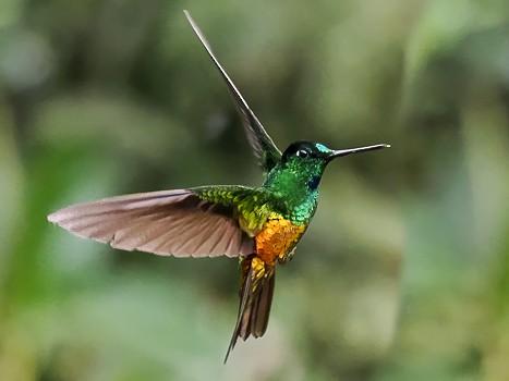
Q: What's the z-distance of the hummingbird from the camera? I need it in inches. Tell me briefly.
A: Somewhere near 19.1 inches.
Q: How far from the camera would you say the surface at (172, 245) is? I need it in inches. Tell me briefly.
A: 17.7 inches, roughly.
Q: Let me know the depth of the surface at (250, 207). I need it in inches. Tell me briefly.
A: Roughly 19.1 inches.
